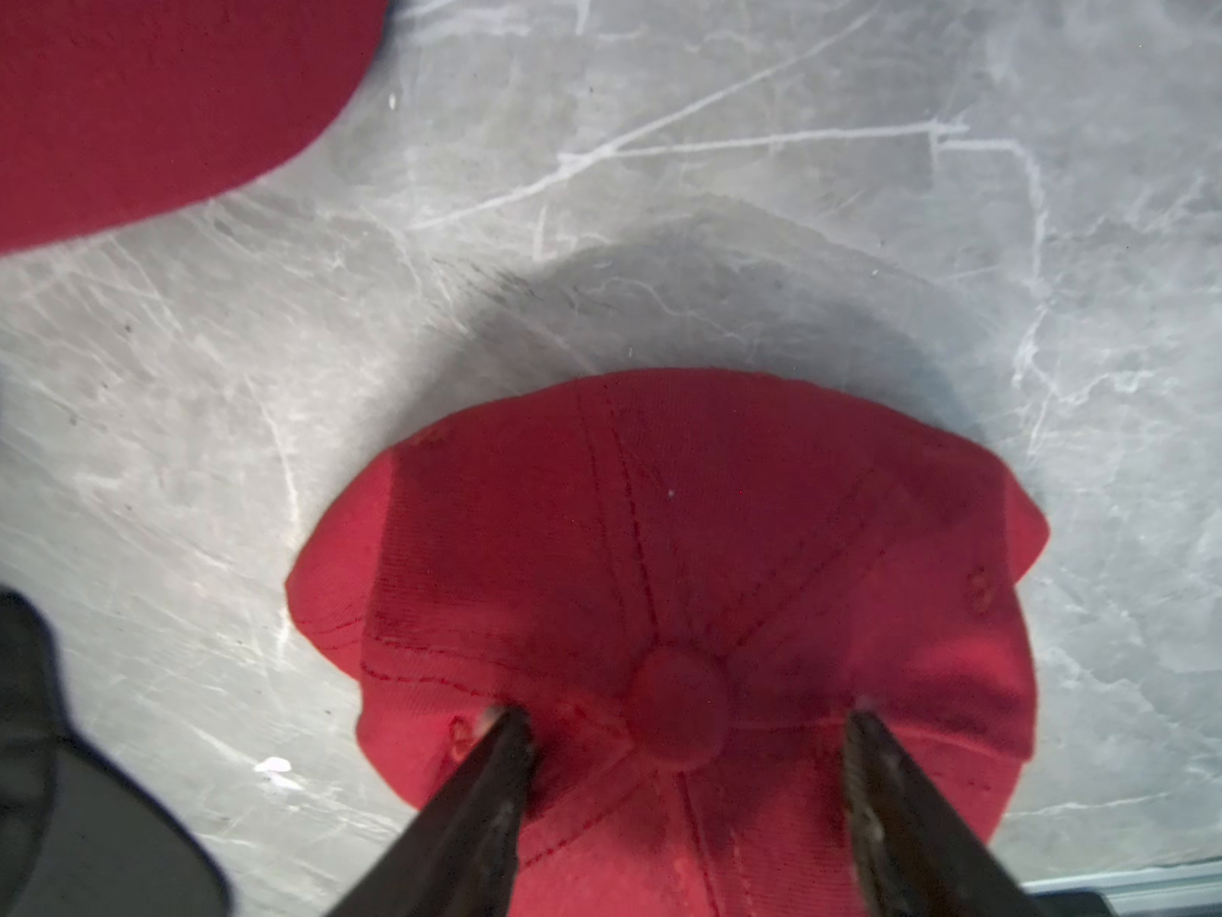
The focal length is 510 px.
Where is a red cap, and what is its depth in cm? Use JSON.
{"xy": [684, 558], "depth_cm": 8.9}
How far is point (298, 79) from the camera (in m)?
0.10
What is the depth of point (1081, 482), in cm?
16.4
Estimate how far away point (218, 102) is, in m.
0.10
